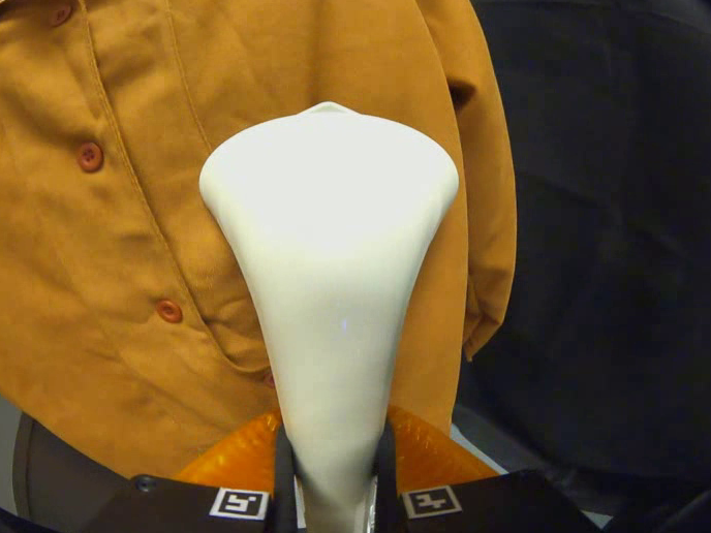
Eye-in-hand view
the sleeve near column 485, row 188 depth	19.5cm.
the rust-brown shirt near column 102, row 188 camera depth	12.0cm.
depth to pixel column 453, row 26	13.4cm.
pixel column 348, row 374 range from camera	10.3cm.
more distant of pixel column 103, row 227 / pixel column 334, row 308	Pixel column 103, row 227.
